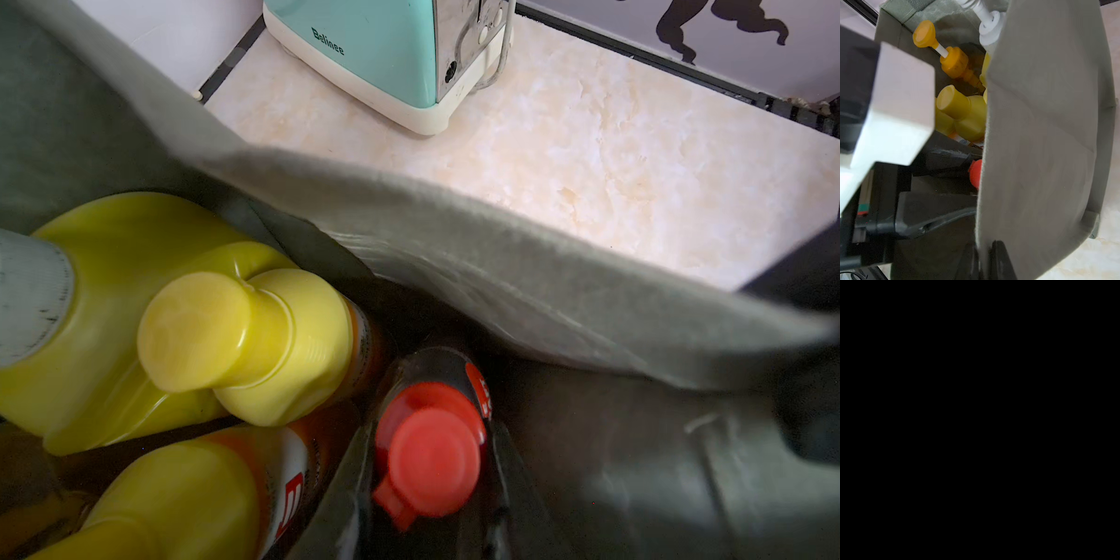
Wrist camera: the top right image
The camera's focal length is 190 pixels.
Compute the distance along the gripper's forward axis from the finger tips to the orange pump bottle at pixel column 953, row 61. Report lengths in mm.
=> 202 mm
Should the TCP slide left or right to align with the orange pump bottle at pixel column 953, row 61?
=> left
